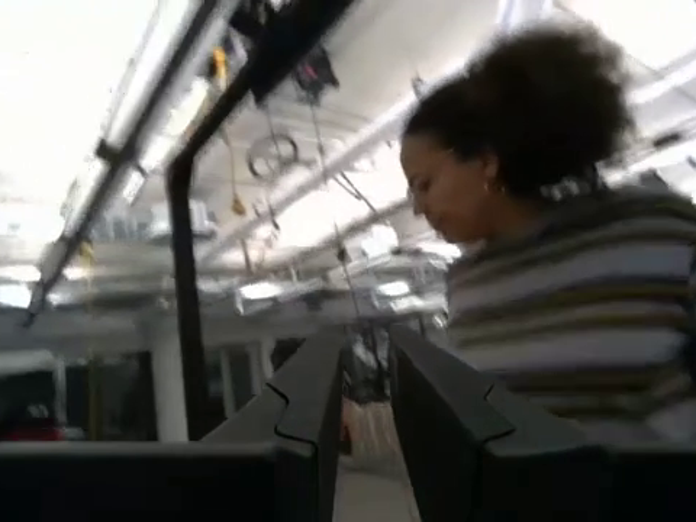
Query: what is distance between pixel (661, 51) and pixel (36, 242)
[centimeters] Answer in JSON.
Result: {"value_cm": 453.3}
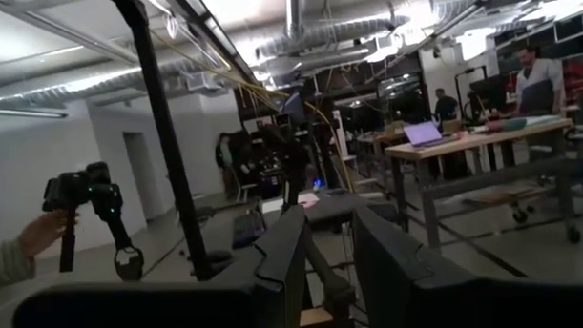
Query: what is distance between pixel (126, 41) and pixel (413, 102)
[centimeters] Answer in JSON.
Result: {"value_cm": 416.7}
